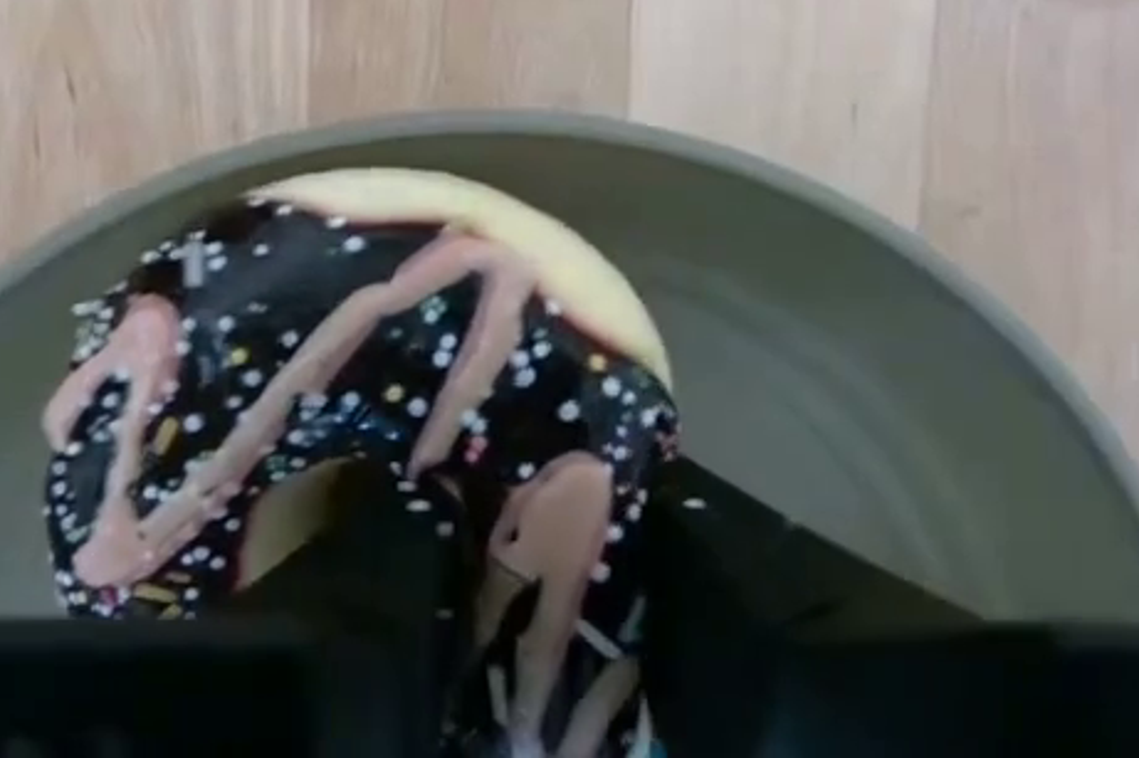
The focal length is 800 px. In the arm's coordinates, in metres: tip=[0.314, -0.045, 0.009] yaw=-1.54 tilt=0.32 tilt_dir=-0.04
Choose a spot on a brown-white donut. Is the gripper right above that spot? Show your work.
Brown-white donut: pixel (329, 366)
Going straight down, the gripper lands at: (531, 453)
Offset right in the picture ~ -0.025 m
Offset up in the picture ~ 0.015 m
Picture right, in the arm's axes = (cos(yaw), sin(yaw)) = (cos(-1.54), sin(-1.54)) = (0.031, -1.000)
Picture up, in the arm's axes = (-sin(yaw), cos(yaw)) = (1.000, 0.031)
Move = offset right * picture right + offset up * picture up = -0.025 * (0.031, -1.000) + 0.015 * (1.000, 0.031) = (0.014, 0.025) m
Goal = tip + move = (0.314, -0.045) + (0.014, 0.025) = (0.328, -0.020) m
Length of the move = sqrt(0.014**2 + 0.025**2) = 0.029 m
Lined up (within 0.02 m)? 0.029 >= 0.02, so no
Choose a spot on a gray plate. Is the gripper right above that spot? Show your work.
Gray plate: pixel (846, 366)
Going straight down, the gripper lands at: (531, 453)
Offset right in the picture ~ 0.052 m
Offset up in the picture ~ 0.010 m
Picture right, in the arm's axes = (cos(yaw), sin(yaw)) = (cos(-1.54), sin(-1.54)) = (0.031, -1.000)
Picture up, in the arm's axes = (-sin(yaw), cos(yaw)) = (1.000, 0.031)
Move = offset right * picture right + offset up * picture up = 0.052 * (0.031, -1.000) + 0.010 * (1.000, 0.031) = (0.012, -0.052) m
Goal = tip + move = (0.314, -0.045) + (0.012, -0.052) = (0.326, -0.097) m
Length of the move = sqrt(0.012**2 + (-0.052)**2) = 0.053 m
Lined up (within 0.02 m)? 0.053 >= 0.02, so no
